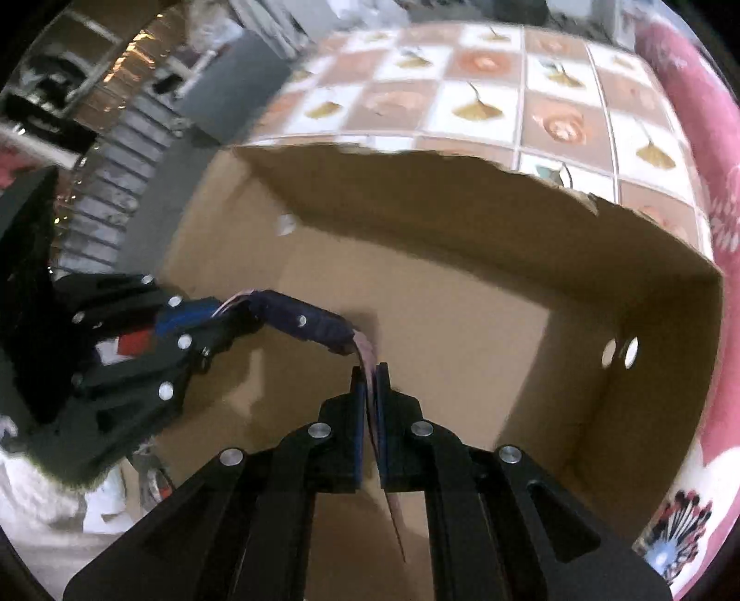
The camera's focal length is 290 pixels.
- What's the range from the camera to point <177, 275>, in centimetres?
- 16.9 centimetres
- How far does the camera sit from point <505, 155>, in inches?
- 8.1 inches
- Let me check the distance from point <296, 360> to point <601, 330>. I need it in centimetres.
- 24.7 centimetres
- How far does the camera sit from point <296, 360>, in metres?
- 0.239 metres
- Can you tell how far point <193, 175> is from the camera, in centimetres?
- 127.6 centimetres
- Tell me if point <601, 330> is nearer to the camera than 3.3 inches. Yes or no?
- No
